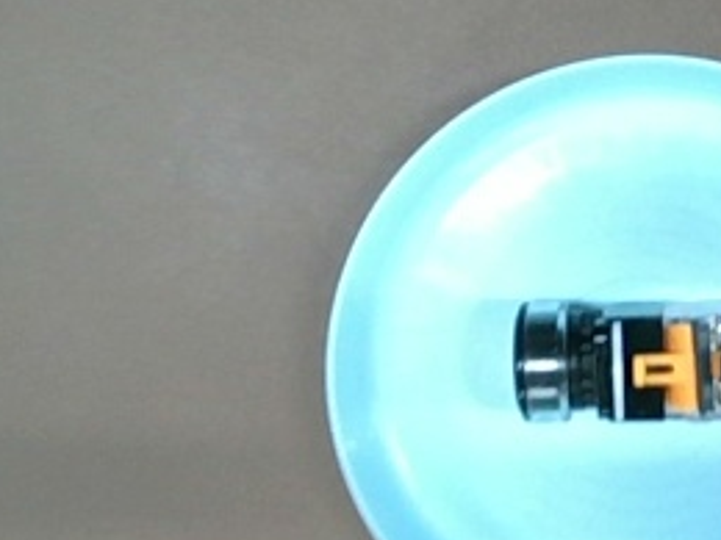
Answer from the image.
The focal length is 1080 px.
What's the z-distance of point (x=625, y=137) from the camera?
Roughly 0.305 m.
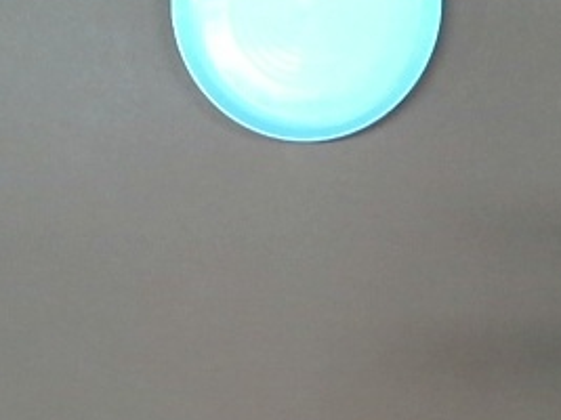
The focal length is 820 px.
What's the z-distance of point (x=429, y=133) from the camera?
Roughly 0.586 m.
